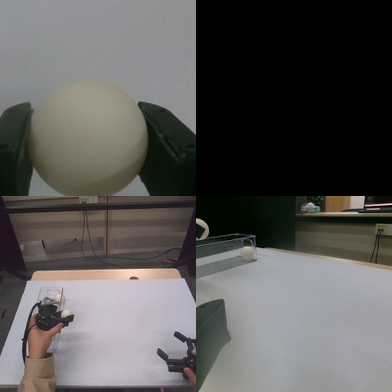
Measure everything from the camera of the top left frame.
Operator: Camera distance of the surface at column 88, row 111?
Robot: 6.5 centimetres
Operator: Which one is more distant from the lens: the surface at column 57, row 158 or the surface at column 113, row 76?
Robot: the surface at column 113, row 76
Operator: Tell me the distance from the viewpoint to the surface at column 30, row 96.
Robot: 22.1 centimetres
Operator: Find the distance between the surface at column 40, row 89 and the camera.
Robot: 22.7 centimetres
